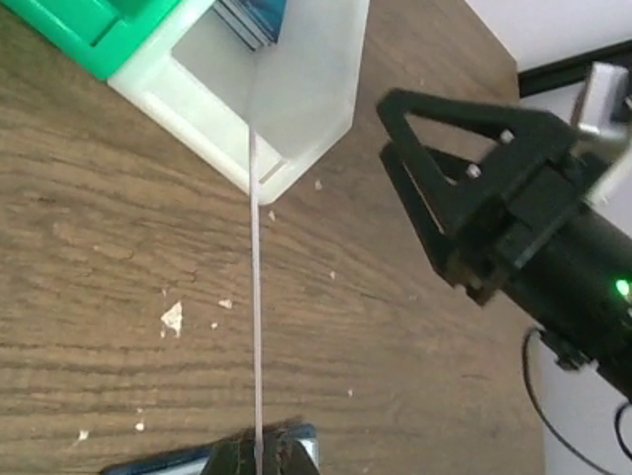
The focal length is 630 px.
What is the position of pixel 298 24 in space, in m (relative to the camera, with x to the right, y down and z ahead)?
(-0.012, -0.138, 0.412)

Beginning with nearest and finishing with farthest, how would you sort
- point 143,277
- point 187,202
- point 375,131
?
point 143,277 < point 187,202 < point 375,131

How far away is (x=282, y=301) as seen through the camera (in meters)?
0.41

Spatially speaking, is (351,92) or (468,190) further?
(351,92)

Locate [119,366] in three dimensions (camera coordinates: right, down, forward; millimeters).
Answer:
(-96, 63, 299)

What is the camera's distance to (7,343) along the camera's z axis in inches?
9.97

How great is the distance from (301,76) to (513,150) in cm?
15.5

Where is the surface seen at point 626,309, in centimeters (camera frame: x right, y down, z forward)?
(13.0, 3.1, 27.7)

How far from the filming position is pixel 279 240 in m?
0.42

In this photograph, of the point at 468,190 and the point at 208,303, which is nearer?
the point at 468,190

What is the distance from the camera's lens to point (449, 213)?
0.28 metres

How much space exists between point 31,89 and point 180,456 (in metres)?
0.20

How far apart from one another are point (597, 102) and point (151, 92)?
8.27 inches

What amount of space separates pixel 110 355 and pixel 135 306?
0.094ft

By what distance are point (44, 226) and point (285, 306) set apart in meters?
0.18

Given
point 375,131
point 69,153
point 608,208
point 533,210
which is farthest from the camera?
point 608,208

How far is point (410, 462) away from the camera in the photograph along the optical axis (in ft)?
1.70

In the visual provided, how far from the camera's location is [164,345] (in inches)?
12.75

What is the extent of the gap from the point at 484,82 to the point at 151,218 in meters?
0.59

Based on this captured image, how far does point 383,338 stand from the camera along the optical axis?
510 mm

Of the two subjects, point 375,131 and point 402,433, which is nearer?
point 402,433

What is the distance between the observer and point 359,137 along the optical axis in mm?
526

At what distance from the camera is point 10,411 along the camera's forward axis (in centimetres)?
25.0
